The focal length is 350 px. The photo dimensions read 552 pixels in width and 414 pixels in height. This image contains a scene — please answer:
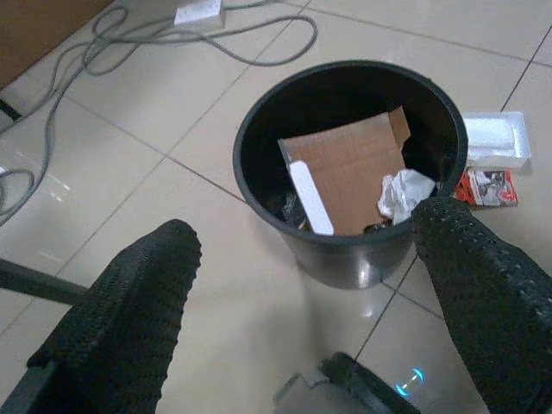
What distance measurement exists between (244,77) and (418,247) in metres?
0.853

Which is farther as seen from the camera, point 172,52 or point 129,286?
point 172,52

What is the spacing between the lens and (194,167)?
772 millimetres

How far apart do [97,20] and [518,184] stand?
126.8 cm

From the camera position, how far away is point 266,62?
877 mm

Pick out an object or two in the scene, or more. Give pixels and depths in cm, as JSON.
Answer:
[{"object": "small red packet", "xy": [485, 186], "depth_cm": 60.7}]

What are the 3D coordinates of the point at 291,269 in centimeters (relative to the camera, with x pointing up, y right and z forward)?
(-10.6, 2.0, 61.4)

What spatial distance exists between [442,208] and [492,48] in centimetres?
87.7

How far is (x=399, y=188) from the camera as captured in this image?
0.444 meters

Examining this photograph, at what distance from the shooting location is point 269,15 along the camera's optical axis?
962 millimetres

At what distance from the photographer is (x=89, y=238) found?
744mm

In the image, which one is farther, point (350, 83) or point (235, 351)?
point (235, 351)

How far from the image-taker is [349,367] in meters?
0.240

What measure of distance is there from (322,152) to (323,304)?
254 millimetres

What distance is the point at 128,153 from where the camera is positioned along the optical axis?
2.728 feet

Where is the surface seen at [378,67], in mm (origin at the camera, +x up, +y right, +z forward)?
(178, 124, 443)

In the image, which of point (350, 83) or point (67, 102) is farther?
point (67, 102)

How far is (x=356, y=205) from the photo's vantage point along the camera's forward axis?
47.7 cm
